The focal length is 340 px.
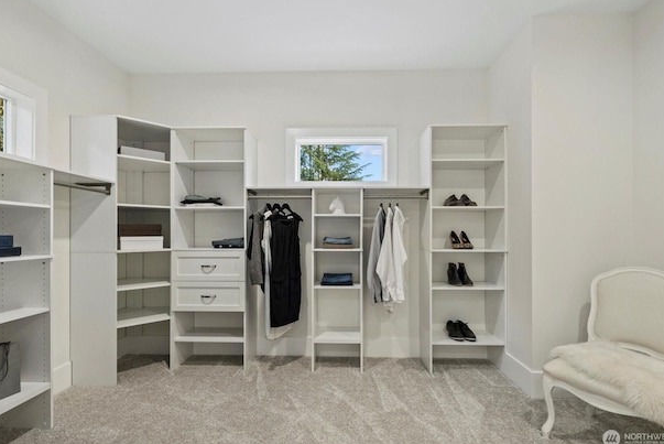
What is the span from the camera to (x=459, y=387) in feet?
9.03

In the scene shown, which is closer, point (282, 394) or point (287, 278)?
point (282, 394)

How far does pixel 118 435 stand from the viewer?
7.01 feet

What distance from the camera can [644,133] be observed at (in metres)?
2.45

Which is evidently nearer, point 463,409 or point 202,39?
point 463,409

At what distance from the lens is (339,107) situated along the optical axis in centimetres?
351

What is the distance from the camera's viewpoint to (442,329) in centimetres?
340

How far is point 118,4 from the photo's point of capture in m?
2.51

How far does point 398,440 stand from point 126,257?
299 centimetres

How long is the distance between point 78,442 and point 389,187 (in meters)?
2.77

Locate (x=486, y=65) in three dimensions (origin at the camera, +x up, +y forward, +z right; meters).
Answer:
(1.53, 3.37, 1.51)

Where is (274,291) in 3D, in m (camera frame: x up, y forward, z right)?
(-0.62, 3.08, -0.51)

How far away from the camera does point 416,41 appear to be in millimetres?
2937

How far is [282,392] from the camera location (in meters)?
2.68

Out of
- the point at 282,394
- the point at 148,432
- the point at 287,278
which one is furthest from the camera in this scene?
the point at 287,278

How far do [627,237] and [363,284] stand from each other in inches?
83.7

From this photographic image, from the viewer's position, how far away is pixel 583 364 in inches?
75.7

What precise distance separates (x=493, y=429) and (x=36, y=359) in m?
2.89

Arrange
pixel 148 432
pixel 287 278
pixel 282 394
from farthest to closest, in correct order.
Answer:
pixel 287 278 → pixel 282 394 → pixel 148 432

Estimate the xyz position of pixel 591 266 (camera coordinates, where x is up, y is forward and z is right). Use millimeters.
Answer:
(-332, 2559, 1956)

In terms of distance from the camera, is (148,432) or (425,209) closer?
(148,432)

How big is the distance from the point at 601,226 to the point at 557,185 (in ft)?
1.47

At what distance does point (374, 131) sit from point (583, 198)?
1873 mm
